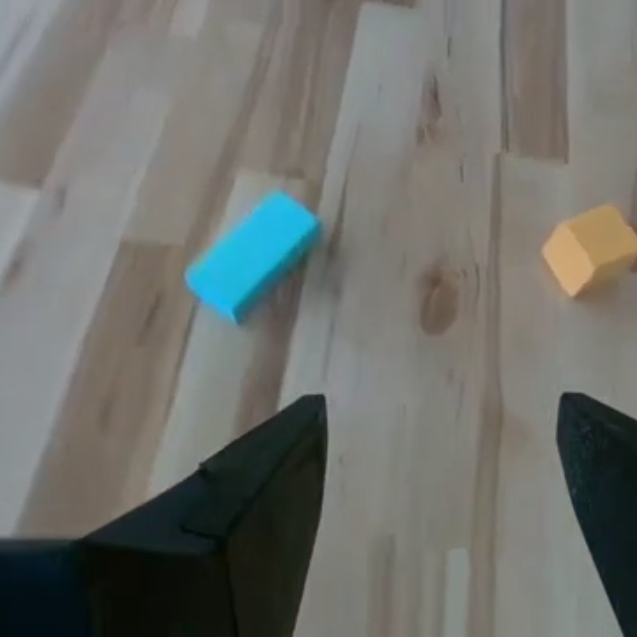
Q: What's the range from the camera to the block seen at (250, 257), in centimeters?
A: Approximately 25.5 cm.
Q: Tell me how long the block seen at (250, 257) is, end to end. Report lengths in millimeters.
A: around 62 mm
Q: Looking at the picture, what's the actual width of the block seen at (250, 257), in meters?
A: roughly 0.030 m
